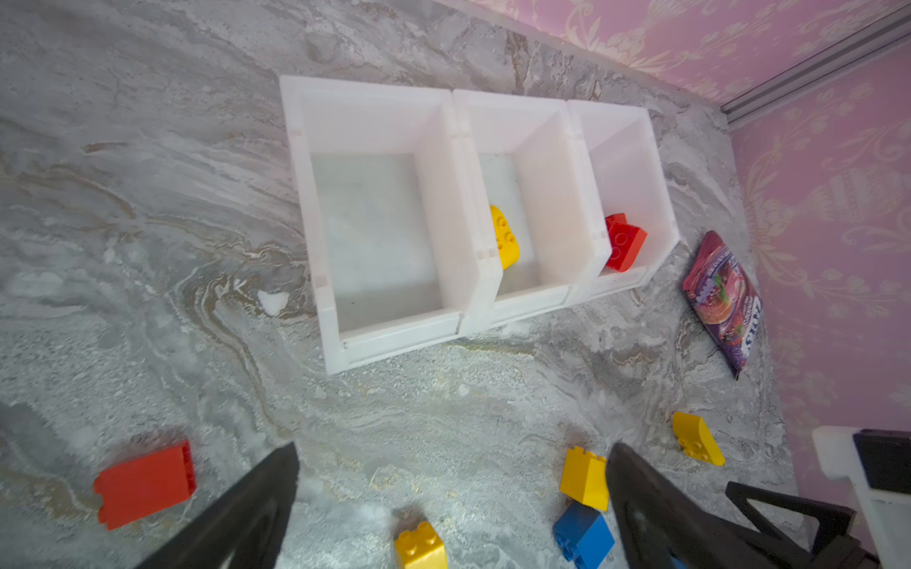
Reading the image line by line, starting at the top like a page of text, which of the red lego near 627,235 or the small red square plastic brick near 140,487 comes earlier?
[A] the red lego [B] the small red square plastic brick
A
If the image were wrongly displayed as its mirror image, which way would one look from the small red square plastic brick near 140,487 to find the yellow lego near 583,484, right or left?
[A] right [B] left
B
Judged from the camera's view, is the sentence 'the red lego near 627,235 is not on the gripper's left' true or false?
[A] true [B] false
A
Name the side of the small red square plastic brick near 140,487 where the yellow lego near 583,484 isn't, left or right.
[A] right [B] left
B
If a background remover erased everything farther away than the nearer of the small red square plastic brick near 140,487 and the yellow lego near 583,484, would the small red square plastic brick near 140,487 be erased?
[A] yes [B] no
B
